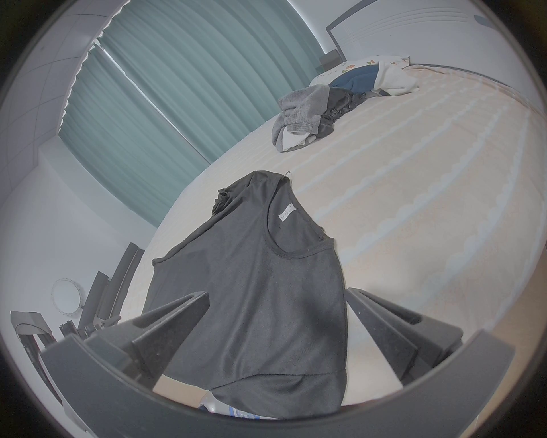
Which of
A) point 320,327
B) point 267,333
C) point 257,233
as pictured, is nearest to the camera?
point 320,327

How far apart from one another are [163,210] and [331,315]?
8.594ft

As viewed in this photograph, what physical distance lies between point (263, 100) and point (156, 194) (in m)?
1.905

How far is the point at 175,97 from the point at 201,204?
1.451 metres

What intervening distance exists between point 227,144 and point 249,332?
1739 millimetres

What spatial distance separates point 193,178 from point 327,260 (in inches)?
79.15

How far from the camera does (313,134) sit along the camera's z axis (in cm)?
35.4

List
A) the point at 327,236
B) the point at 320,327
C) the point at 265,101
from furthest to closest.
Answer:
1. the point at 265,101
2. the point at 327,236
3. the point at 320,327

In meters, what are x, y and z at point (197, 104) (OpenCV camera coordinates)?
(-0.772, -1.166, 1.170)

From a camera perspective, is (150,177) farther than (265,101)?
Yes

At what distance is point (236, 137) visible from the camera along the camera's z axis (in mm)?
1466

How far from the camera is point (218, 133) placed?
141.4 centimetres

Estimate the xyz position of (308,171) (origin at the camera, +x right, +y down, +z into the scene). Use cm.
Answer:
(7.3, -9.6, 28.7)

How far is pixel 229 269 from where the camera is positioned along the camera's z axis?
0.241 meters

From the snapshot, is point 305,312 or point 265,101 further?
point 265,101

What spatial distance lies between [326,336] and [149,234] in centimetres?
289.1

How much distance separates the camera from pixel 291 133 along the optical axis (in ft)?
1.214

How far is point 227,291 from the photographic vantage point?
0.212 m

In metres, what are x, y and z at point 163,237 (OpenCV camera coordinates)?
(-0.625, 0.106, 0.716)

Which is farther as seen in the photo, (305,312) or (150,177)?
(150,177)

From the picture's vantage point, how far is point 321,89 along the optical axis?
1.087ft

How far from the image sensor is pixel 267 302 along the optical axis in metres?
0.166

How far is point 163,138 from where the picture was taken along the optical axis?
1.330m
